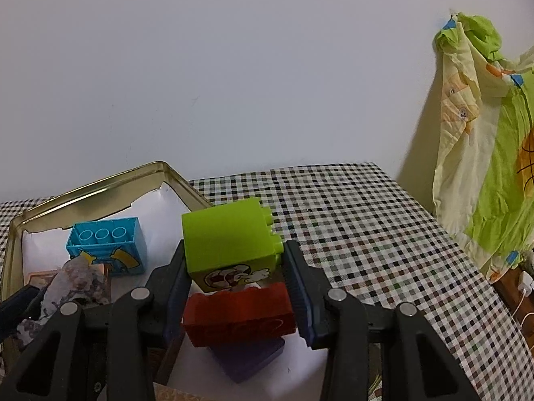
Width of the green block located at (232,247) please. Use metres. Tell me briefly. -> About 0.041 meters.
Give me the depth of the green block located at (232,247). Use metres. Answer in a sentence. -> It's about 0.103 meters away.
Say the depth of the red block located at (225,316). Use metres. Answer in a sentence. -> Its depth is about 0.113 meters.
